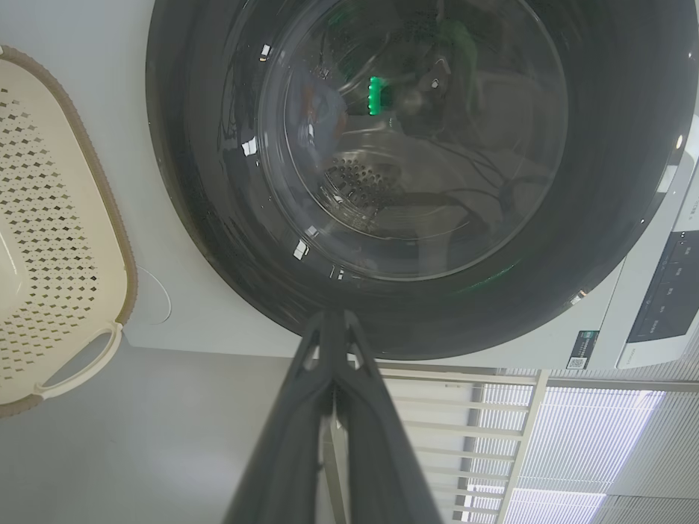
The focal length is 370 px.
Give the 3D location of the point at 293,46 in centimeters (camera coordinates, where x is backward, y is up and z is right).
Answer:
(-33.4, 20.2, -5.3)

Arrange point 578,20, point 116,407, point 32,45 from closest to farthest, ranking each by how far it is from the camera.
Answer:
1. point 578,20
2. point 32,45
3. point 116,407

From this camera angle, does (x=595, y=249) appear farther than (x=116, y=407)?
No

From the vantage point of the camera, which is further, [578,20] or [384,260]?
[384,260]

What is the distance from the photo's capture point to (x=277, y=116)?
0.360 meters

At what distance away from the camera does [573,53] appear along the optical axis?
28.1 centimetres

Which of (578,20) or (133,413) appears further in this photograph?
(133,413)

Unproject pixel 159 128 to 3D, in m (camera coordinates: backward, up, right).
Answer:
(-0.337, 0.128, -0.181)

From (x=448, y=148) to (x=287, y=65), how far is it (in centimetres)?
17.5

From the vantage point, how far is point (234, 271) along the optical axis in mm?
397

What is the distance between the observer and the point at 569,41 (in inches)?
10.96

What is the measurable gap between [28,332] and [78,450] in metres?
0.217

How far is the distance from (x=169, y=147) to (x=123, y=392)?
17.30 inches

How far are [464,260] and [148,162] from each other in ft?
1.189

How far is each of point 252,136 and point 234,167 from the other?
0.115 ft

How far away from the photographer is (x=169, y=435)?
27.10 inches

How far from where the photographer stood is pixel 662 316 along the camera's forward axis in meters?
0.407

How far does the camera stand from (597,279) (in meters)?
0.349

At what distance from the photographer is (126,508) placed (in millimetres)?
571

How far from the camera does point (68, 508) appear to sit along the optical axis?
46.6cm

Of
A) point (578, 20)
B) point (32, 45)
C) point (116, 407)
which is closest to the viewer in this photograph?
point (578, 20)

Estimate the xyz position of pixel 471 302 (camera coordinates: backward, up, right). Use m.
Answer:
(-0.390, -0.044, 0.130)

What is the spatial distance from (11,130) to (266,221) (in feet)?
0.906
